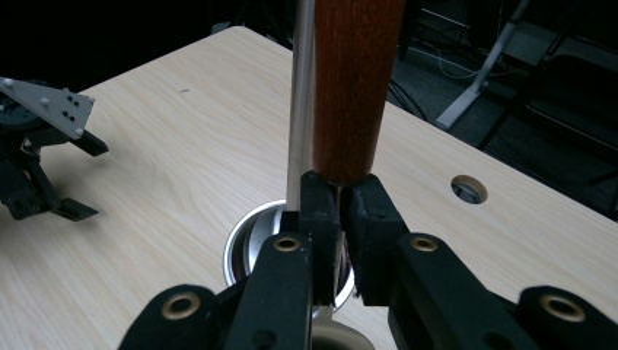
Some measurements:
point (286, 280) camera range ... 0.060 m
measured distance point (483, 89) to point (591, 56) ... 0.508 m
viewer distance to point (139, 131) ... 0.447 m
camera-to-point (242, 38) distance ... 0.618 m
